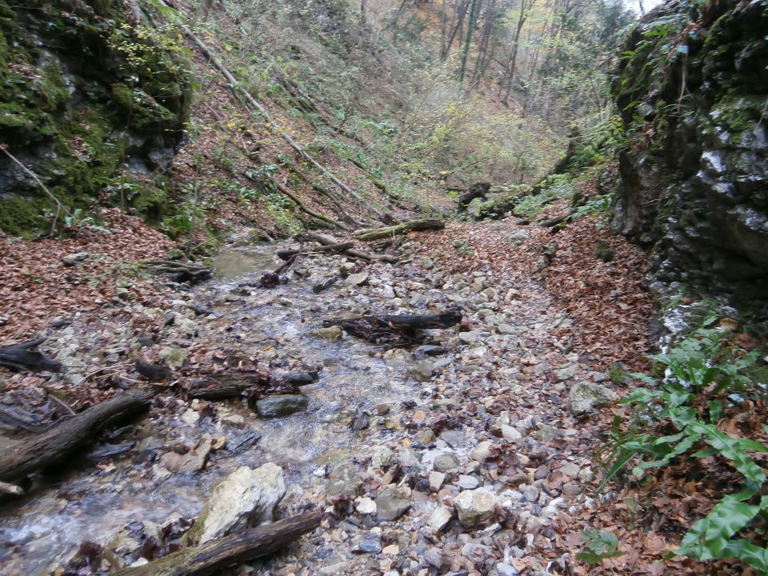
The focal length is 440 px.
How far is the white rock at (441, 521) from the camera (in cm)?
346.7
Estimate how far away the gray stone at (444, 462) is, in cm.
413.7
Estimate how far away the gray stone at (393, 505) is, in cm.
370.1
